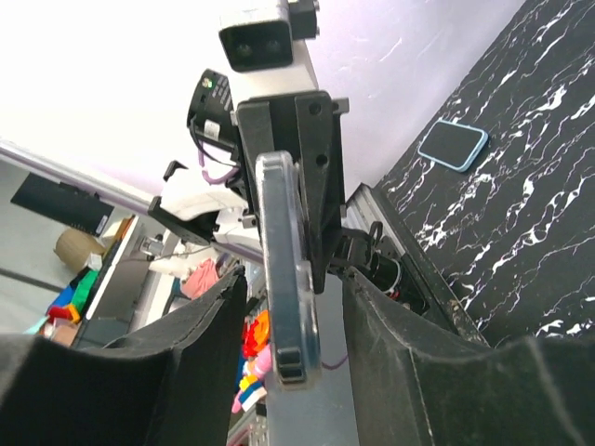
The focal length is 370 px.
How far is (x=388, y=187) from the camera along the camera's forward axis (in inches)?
31.42

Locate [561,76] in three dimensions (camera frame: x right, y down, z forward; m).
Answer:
(0.384, -0.219, 0.526)

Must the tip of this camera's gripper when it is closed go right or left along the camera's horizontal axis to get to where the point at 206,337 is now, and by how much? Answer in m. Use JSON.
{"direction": "left", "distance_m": 0.019}

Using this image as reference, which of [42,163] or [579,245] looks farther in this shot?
[42,163]

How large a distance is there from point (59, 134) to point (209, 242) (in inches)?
17.16

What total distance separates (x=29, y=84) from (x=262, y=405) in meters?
0.843

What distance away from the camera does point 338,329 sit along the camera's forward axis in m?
0.735

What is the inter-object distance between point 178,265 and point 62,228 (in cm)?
224.5

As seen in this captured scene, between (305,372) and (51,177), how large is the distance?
84.6cm

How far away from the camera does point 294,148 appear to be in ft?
0.800

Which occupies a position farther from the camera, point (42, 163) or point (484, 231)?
point (42, 163)

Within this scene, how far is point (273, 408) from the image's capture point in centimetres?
82.0

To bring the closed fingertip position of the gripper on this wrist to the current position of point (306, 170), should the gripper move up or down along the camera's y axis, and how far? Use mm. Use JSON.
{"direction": "up", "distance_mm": 54}

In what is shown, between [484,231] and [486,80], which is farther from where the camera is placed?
[486,80]

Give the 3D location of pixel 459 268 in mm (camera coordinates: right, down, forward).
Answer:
(241, 63, 541)

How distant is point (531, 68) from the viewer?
582 millimetres

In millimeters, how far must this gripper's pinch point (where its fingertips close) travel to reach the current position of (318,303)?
717

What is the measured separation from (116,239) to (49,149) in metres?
2.461

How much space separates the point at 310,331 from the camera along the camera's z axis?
0.103 m

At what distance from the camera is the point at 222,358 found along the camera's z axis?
3.80 inches

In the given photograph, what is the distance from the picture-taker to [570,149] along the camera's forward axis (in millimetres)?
467

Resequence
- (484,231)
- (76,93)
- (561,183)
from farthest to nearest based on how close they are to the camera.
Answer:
(76,93) > (484,231) > (561,183)

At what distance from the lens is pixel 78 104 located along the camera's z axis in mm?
719

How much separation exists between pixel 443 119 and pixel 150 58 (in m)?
0.585

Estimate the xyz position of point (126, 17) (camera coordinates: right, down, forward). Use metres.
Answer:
(-0.308, -0.378, 0.649)

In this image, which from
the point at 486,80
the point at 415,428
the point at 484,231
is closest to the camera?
the point at 415,428

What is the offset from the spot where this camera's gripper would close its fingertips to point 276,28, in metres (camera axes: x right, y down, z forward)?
(-0.011, -0.134, 0.060)
